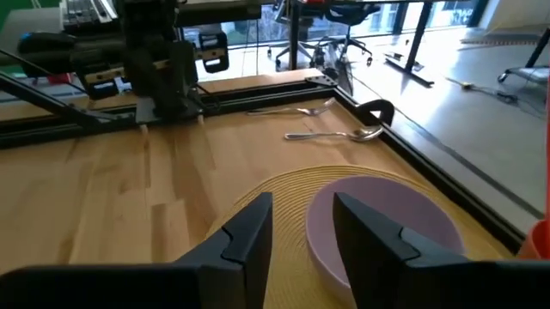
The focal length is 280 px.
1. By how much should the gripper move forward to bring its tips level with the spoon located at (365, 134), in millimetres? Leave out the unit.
401
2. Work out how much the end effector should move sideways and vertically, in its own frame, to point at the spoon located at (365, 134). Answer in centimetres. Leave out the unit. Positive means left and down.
(-14.5, 8.9)
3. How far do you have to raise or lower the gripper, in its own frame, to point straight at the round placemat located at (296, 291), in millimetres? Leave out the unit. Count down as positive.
176
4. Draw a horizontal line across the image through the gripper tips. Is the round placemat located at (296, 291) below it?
yes
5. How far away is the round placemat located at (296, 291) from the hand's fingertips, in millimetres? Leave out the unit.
214
